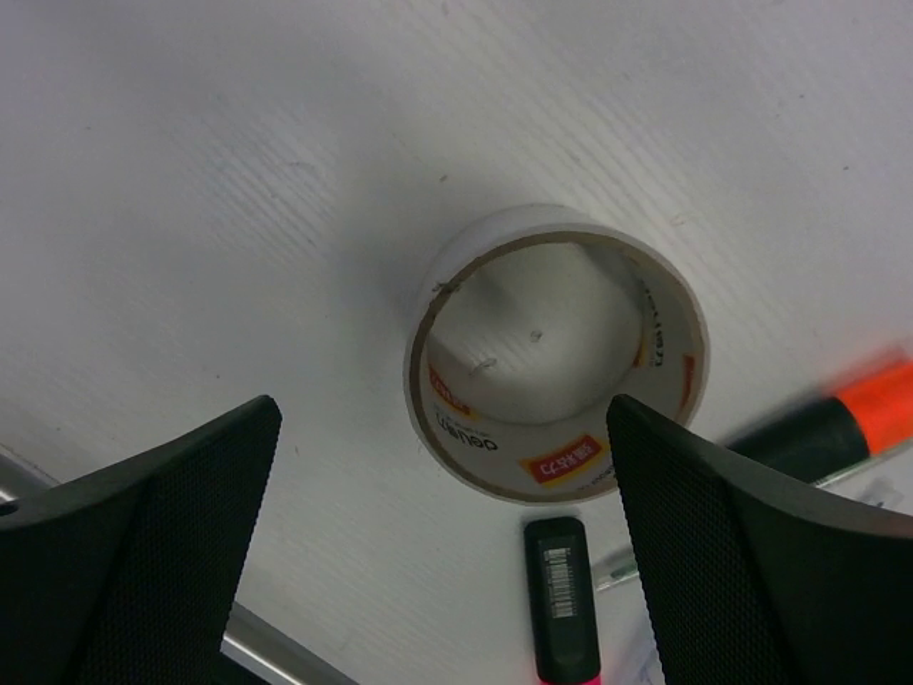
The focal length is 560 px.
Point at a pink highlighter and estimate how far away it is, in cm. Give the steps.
Location: (562, 610)
Endpoints: (531, 606), (592, 599)
Apparent span = √((592 − 531)² + (606 − 599)²) = 61 px
Real span ≈ 2.4 cm
Depth = focal length × real span / apparent span = 560 × 2.4 / 61 = 22.0 cm
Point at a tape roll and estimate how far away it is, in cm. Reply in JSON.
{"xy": [549, 314], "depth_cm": 19.1}
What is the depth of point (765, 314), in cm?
19.2
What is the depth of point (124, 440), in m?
0.203
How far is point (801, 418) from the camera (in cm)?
19.7
